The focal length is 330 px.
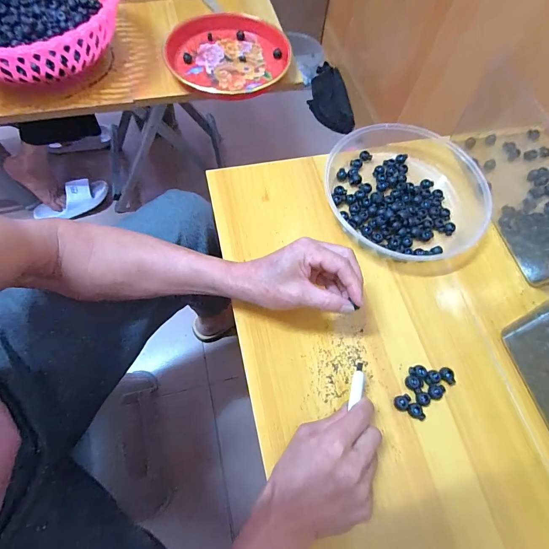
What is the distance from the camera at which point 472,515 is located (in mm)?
335

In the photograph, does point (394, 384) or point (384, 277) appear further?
point (384, 277)

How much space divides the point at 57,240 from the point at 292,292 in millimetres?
253

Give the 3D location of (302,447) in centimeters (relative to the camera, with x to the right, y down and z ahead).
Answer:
(2.6, 16.0, 30.7)

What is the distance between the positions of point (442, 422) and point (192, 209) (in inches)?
15.79

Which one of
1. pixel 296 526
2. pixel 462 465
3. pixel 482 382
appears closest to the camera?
pixel 296 526

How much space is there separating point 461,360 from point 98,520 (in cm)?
48.8

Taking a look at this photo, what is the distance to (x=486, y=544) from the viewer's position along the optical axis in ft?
1.066

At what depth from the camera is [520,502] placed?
340mm

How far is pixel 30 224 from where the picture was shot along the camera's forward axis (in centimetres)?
34.2

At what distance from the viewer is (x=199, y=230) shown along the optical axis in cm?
44.9

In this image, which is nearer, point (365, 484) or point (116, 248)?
point (365, 484)

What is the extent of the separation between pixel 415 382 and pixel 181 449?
0.628 meters

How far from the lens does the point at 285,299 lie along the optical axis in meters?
0.339

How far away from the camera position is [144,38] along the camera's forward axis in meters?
0.621

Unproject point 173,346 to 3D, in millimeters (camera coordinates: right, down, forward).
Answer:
(-279, 198, 915)

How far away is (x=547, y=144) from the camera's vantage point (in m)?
0.551

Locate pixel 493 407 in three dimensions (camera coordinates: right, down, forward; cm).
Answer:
(25.1, 15.2, 38.0)

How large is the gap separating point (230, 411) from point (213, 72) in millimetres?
740

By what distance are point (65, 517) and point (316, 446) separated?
1.116 ft

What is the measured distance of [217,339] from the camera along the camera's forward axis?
0.888 metres

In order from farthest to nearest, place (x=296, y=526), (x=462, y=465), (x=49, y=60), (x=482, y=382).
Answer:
1. (x=49, y=60)
2. (x=482, y=382)
3. (x=462, y=465)
4. (x=296, y=526)

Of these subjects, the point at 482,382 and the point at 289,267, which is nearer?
the point at 289,267
